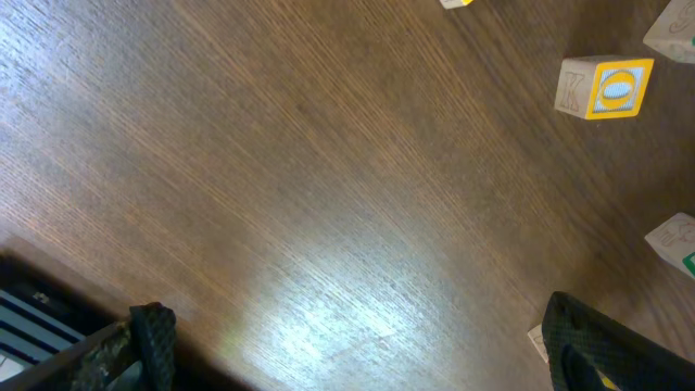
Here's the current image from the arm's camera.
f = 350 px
Input: How far does the camera sit from the block at column 602, row 85?
Options: 29.0 centimeters | 45.0 centimeters | 18.7 centimeters
Output: 18.7 centimeters
Input: Before grasping, in my camera's picture, do I need to go up or down to point straight at the block at column 602, row 85?
Options: down | up
Output: up
Input: The block at column 602, row 85 — left of the gripper or not?
Options: No | Yes
Output: No
